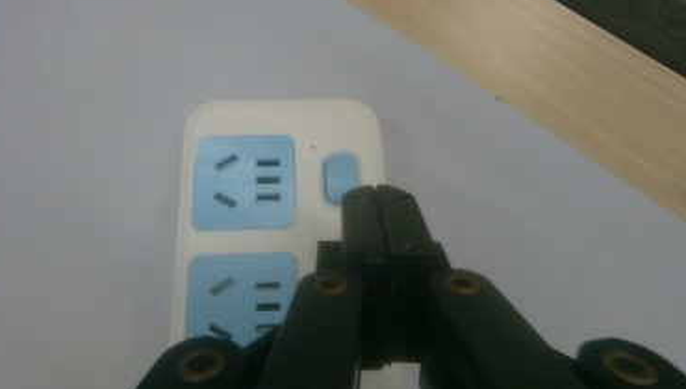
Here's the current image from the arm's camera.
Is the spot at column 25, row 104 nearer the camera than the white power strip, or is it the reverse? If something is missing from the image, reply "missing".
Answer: It's the white power strip.
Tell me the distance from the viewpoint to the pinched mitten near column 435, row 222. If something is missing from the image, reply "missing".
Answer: missing
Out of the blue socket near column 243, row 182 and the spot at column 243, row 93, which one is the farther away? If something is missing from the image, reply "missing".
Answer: The spot at column 243, row 93.
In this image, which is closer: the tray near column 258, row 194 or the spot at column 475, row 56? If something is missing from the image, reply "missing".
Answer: missing
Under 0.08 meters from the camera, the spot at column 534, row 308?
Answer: No.
